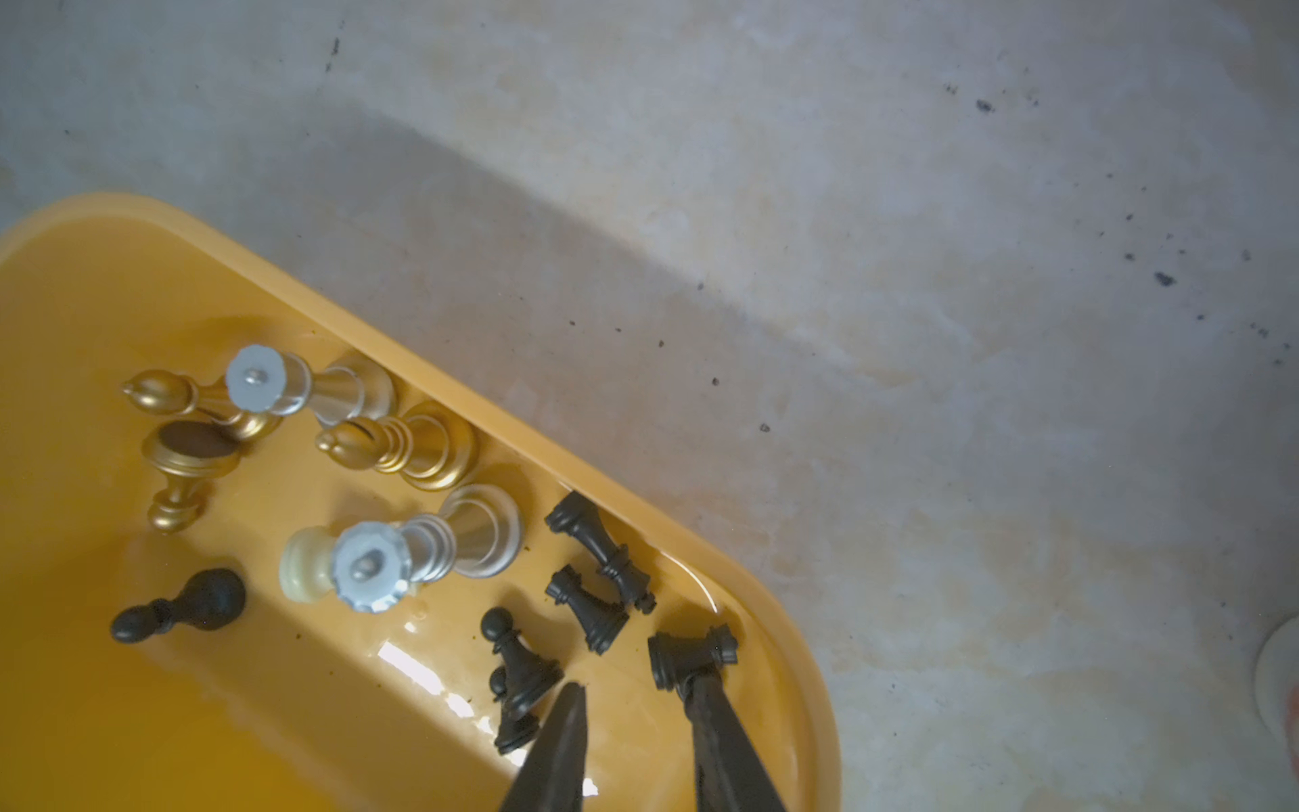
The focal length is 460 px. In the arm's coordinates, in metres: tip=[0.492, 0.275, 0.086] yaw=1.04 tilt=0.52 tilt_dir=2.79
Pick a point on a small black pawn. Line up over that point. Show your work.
Small black pawn: pixel (205, 607)
Going straight down, the gripper lands at: (663, 591)
Error right in the image ≈ -0.163 m
Error up in the image ≈ -0.007 m
Image right, in the arm's axes = (cos(yaw), sin(yaw)) = (cos(1.04), sin(1.04)) = (0.506, 0.862)
Image up, in the arm's axes = (-sin(yaw), cos(yaw)) = (-0.862, 0.506)
Move = error right · image right + error up · image up = -0.163 · (0.506, 0.862) + (-0.007) · (-0.862, 0.506) = (-0.076, -0.144) m
New position = tip + move = (0.492, 0.275) + (-0.076, -0.144) = (0.416, 0.131) m
Distance to move = √((-0.076)² + (-0.144)²) = 0.163 m
Already lined up (within 0.02 m)? 0.163 ≥ 0.02, so no
